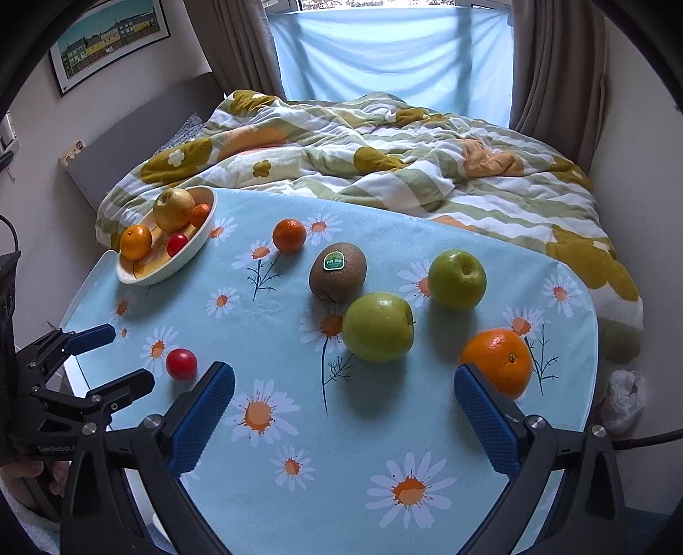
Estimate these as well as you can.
### To widen the gap between the kiwi and the red tomato at (x=181, y=361) by moving only the red tomato at (x=181, y=361), should it be shoved left or right in the image?
Left.

### From the camera's viewpoint, should the red tomato at (x=181, y=361) be moved left or right to close the sideways gap to the kiwi?
Right.

### At a constant speed, which of the small orange fruit at (x=499, y=353) or the kiwi would the camera reach later if heading straight for it?
The kiwi.

### To bring the camera into contact with one of the small orange fruit at (x=499, y=353) or the kiwi, which needs more travel?
The kiwi.

